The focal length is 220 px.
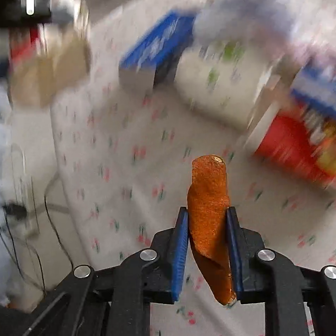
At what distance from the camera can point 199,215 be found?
0.107 m

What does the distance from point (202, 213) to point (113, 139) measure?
0.528 feet

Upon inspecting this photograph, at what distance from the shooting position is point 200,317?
151 mm

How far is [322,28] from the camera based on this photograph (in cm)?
18.7

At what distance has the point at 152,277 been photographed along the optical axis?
0.236 feet

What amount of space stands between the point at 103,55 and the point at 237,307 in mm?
367

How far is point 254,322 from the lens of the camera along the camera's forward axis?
0.439 feet

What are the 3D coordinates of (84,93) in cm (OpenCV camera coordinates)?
(-12.3, -10.3, 28.5)

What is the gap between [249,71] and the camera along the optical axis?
6.07 inches

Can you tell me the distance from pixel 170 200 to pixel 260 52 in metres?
0.146

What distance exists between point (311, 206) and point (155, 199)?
0.137 m

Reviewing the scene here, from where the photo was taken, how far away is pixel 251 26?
0.444 ft

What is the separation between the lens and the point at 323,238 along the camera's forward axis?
0.136 m

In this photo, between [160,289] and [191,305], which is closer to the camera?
[160,289]

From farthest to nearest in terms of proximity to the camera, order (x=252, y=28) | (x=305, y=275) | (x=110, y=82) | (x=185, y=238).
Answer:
(x=110, y=82) > (x=252, y=28) > (x=185, y=238) > (x=305, y=275)

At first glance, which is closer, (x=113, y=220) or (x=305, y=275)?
(x=305, y=275)

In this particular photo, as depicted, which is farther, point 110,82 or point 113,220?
point 110,82

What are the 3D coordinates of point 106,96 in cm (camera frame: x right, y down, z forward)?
(-8.3, -9.1, 26.5)

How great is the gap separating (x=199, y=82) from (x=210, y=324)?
210mm

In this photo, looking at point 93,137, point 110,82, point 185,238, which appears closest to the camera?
point 185,238

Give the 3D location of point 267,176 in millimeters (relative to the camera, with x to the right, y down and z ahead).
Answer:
(82, 8, 168)

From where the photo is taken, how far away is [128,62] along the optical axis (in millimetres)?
218

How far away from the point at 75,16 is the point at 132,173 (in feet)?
0.513
